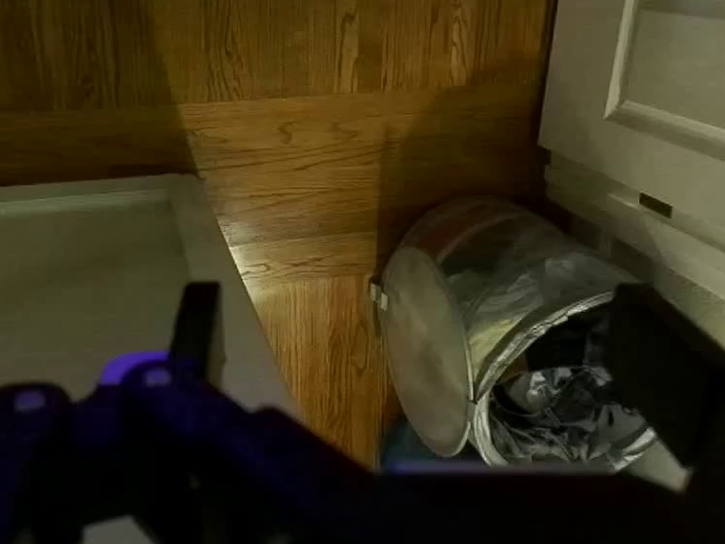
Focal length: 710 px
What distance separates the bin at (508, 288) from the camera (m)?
Roughly 1.39 m from the viewpoint.
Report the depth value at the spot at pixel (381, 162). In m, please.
Somewhere near 1.64 m.
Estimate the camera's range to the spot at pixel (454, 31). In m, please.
It's about 1.57 m away.
